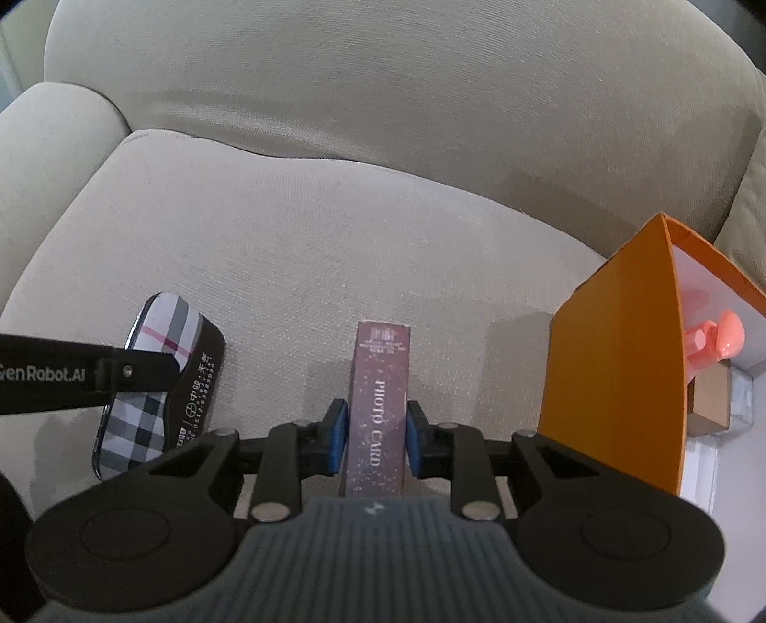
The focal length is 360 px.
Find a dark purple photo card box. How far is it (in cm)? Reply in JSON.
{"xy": [380, 403], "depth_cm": 12.2}
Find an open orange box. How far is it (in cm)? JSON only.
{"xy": [618, 364], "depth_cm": 13.7}
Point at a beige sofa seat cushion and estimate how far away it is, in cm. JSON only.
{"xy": [288, 240], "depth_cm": 22.0}
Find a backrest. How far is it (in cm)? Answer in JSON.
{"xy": [383, 95], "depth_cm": 23.3}
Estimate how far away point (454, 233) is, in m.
0.234
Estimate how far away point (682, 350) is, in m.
0.099
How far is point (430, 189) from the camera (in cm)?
25.0
